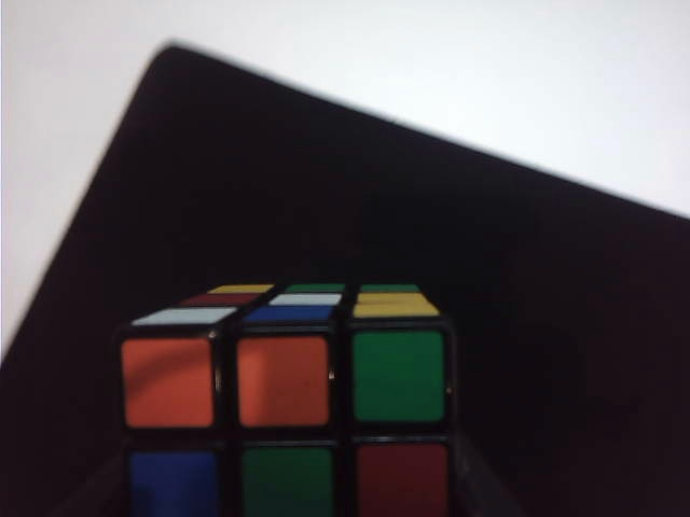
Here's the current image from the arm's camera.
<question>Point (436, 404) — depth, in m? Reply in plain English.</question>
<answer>Point (436, 404) sits 0.082 m from the camera.</answer>
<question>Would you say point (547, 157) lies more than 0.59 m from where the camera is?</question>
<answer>No</answer>
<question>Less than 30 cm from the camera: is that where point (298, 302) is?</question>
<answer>Yes</answer>
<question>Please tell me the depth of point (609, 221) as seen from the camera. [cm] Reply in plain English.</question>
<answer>Point (609, 221) sits 24.4 cm from the camera.</answer>
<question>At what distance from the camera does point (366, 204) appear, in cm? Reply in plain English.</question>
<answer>Point (366, 204) appears at a camera distance of 26.4 cm.</answer>
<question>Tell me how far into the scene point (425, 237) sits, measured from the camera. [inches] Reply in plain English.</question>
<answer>The distance between the lens and point (425, 237) is 10.1 in.</answer>
